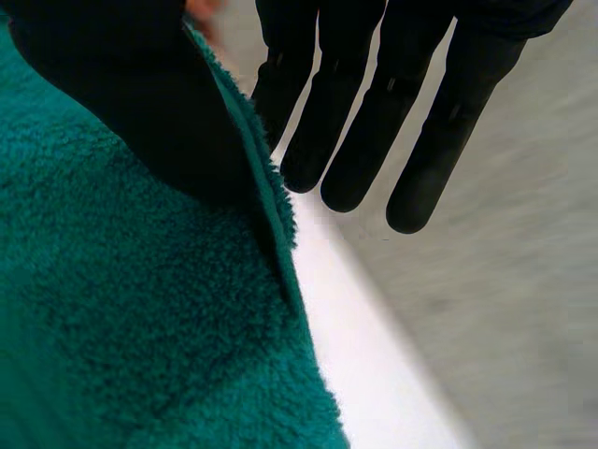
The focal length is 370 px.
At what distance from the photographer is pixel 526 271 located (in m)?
0.453

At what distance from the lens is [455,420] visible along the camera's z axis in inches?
18.89

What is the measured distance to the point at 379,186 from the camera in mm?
572

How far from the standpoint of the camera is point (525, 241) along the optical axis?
18.00 inches

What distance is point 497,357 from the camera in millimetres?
461

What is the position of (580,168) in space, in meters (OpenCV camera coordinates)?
(0.339, -0.063, 0.433)

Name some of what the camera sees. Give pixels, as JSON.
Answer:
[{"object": "towel", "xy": [141, 309]}]

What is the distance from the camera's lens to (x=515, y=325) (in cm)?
45.4

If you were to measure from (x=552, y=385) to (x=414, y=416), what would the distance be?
0.546ft

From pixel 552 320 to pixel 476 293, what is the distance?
8.7 cm

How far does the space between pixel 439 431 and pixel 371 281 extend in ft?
0.697

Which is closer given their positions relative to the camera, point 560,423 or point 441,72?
point 560,423

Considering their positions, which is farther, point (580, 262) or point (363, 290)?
point (363, 290)

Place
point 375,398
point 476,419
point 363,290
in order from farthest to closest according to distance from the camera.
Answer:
point 363,290 > point 476,419 > point 375,398

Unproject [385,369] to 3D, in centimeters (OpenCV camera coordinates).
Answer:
(11.0, 18.2, 45.0)

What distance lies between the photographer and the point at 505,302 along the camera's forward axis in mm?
463

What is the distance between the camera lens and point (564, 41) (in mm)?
455

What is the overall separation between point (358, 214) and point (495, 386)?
0.971ft
